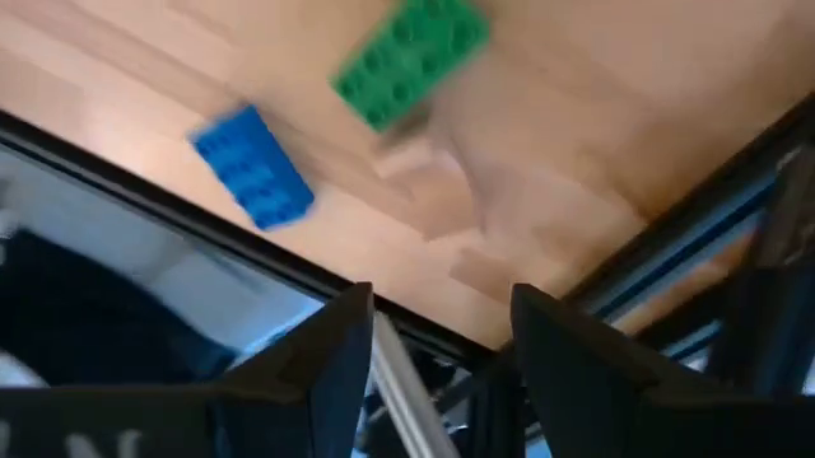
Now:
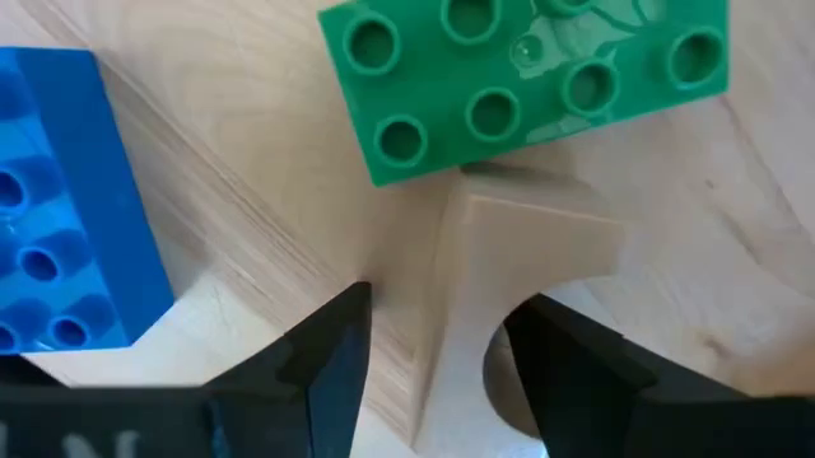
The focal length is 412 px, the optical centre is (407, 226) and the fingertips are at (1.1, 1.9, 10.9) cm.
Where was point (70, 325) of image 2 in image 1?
[280, 212]
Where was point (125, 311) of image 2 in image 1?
[296, 204]
